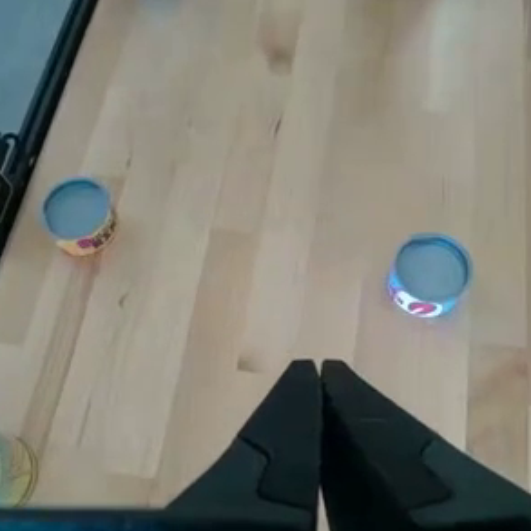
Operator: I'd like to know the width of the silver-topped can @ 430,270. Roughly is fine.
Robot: 6 centimeters
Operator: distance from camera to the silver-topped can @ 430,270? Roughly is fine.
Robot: 49 centimeters
